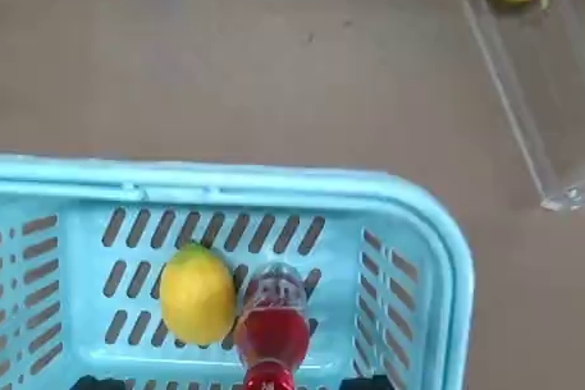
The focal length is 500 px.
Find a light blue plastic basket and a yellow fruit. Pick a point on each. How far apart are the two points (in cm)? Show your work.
Light blue plastic basket: at (417, 304), depth ≈ 29.1 cm
Yellow fruit: at (197, 294), depth ≈ 39.2 cm
Difference across the image ≈ 14.4 cm
Depth difference = 39.2 - 29.1 = 10.1 cm
Distance = √(difference across the image² + depth difference²) = √(14.4² + 10.1²) = 17.6 cm
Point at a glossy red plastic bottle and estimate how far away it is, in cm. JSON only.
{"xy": [272, 340], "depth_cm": 29.9}
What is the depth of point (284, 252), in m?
0.44
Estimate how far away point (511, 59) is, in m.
0.41
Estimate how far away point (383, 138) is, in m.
0.42
